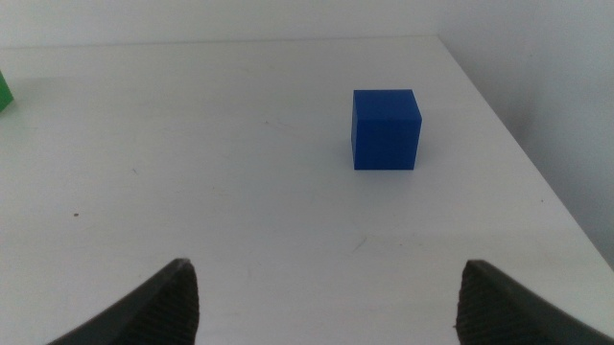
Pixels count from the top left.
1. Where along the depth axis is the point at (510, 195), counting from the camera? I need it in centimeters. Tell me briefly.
The depth of the point at (510, 195) is 34 cm.
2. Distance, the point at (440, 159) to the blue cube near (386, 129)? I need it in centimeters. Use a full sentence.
Measured point to point, the point at (440, 159) and the blue cube near (386, 129) are 7 cm apart.
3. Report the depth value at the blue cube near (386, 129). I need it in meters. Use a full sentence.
The distance from the camera to the blue cube near (386, 129) is 0.35 m.
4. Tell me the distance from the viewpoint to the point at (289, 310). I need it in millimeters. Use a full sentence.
The point at (289, 310) lies at roughly 265 mm from the camera.
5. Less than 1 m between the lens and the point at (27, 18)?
yes
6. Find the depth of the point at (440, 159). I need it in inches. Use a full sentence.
Measured from the camera, the point at (440, 159) is 15 in away.
